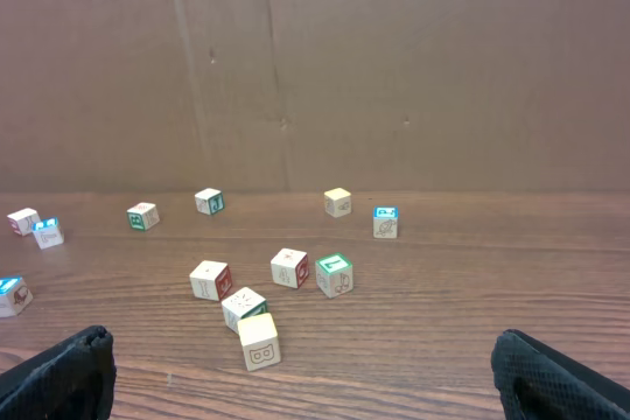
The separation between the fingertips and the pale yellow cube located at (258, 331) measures 9.2 inches.
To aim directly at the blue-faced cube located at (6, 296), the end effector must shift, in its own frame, down.
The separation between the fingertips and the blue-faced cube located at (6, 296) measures 17.4 inches.
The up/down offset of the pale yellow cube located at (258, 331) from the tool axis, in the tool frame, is 6.0 inches down.
